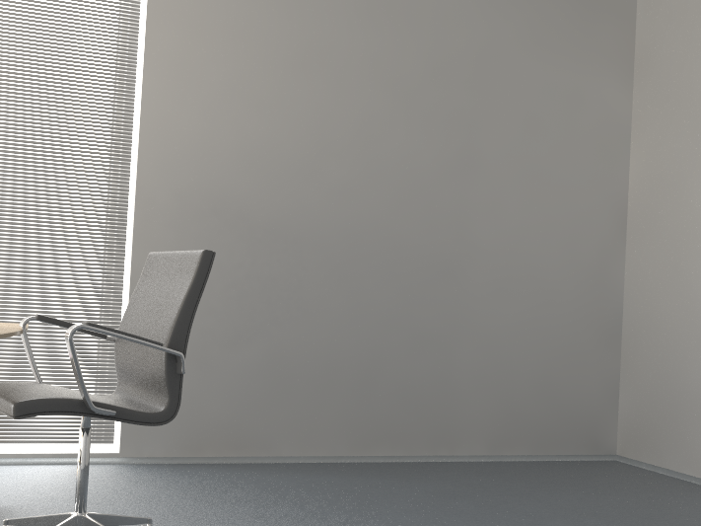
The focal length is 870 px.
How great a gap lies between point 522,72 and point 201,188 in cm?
213

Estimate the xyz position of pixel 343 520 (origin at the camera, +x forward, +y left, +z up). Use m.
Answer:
(3.58, 0.03, -1.06)

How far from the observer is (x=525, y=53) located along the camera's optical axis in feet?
17.7

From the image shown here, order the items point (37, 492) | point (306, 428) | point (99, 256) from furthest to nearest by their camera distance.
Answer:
point (306, 428) > point (99, 256) > point (37, 492)

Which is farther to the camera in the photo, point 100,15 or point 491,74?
point 491,74

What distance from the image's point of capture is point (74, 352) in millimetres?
2646

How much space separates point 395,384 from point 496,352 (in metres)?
0.68

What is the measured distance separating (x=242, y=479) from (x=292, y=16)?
251cm

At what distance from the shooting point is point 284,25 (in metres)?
4.83

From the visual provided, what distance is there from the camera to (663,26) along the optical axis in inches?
216

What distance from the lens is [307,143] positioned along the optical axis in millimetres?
4867

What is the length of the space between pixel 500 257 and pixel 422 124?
925mm

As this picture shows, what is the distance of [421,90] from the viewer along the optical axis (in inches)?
202

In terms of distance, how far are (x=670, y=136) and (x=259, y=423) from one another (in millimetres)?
2975

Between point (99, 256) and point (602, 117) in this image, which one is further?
point (602, 117)

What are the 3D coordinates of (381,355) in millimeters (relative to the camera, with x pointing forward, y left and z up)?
(5008, -173, -530)

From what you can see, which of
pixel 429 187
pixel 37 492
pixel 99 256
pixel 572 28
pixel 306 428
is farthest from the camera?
pixel 572 28

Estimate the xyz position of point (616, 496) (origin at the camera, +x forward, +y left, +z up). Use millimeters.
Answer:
(4426, -1327, -1167)

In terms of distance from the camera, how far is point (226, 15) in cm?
471

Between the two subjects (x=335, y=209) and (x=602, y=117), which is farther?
(x=602, y=117)

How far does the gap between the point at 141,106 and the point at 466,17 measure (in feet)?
6.66

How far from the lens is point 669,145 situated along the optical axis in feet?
17.6

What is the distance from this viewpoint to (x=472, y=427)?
205 inches
